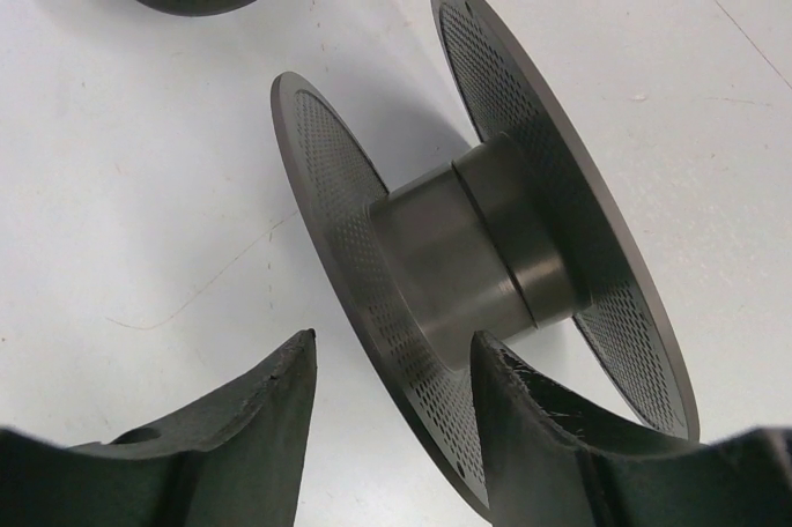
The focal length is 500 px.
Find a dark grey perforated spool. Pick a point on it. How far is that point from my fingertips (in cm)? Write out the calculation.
Where the fingertips would meet: pixel (393, 341), depth ≈ 14.9 cm
Dark grey perforated spool: pixel (628, 311), depth ≈ 15.5 cm
Forward = object depth - fingertip depth = 15.5 - 14.9 = 0.6 cm
Right of the fingertips ≈ 7.3 cm
Down from the fingertips ≈ -0.9 cm
Total distance = √(forward² + right² + down²) = √(0.6² + 7.3² + (-0.9)²) = 7.4 cm
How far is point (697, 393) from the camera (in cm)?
29.1
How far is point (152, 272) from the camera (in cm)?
35.1
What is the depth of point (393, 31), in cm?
31.6
